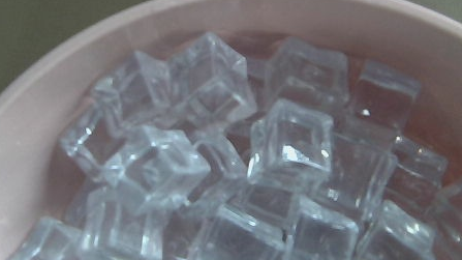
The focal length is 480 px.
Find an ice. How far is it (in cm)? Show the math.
Location: (291, 141)
Edges: (285, 187), (297, 105)
Size in the image = √((297 - 285)² + (187 - 105)²) = 83 px
Actual size ≈ 2.9 cm
Depth = focal length × actual size / size in the image = 480 × 2.9 / 83 = 16.8 cm
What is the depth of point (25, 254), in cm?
16.3
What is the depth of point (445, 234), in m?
0.166
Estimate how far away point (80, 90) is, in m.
0.146
